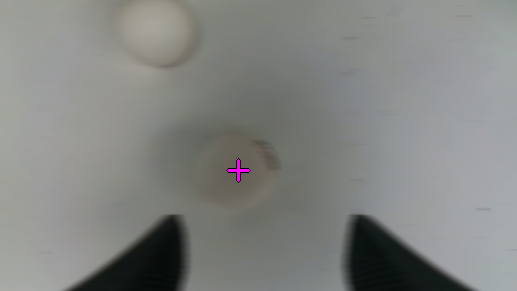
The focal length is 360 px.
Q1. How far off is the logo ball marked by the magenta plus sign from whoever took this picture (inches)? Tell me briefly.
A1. 8.4 inches or so.

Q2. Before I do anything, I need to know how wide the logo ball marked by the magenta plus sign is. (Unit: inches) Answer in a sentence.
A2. I'd put it at 1.8 inches.

